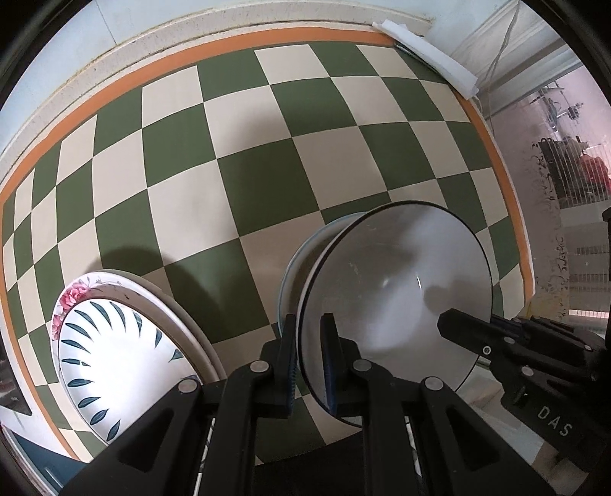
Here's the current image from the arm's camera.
Distance from camera to the spot at 341,84 minus distance to the spot at 175,94: what is it?
(A) 34mm
(B) 19mm
-> (A) 34mm
Guess how far the spot at 185,157 is from the lens.
(A) 193mm
(B) 120mm
-> (A) 193mm
quick q: the spot at 492,260 farther from cam than the spot at 238,335?
(A) Yes
(B) No
-> (A) Yes
Estimate the true distance between the spot at 341,84 and the spot at 185,157.
(A) 200mm
(B) 53mm
(C) 389mm
(D) 103mm
-> (A) 200mm
Which of the spot at 214,337 and the spot at 116,304 is at the front, depth-wise?
(A) the spot at 116,304
(B) the spot at 214,337
-> (A) the spot at 116,304
